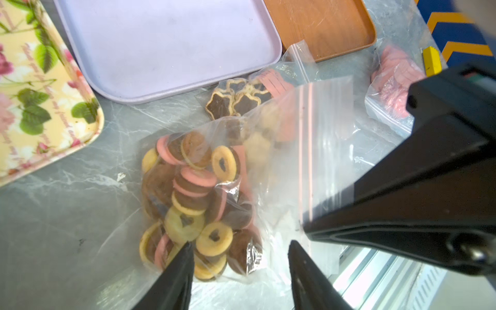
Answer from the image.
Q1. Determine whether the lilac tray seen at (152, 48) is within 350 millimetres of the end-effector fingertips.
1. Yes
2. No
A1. 1.

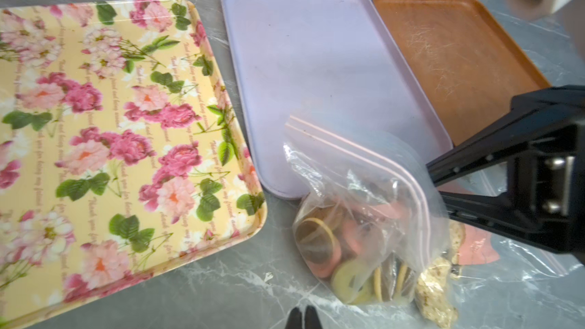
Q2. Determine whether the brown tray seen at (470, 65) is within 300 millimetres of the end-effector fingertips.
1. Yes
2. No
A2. 2.

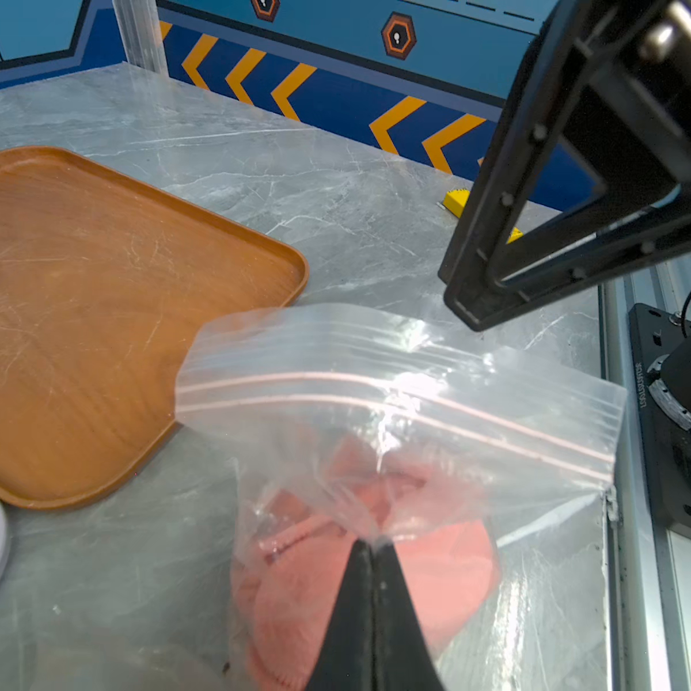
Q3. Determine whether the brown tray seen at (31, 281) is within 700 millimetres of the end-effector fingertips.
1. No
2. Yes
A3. 2.

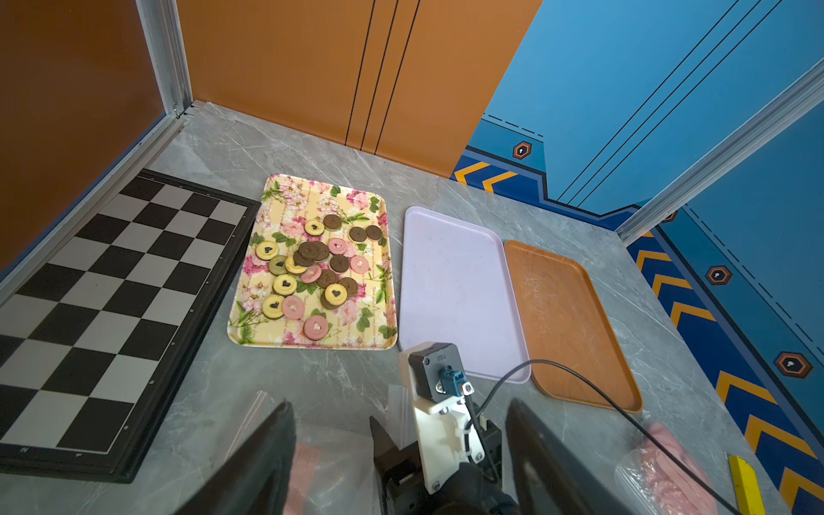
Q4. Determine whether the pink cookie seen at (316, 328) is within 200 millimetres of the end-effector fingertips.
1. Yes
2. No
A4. 2.

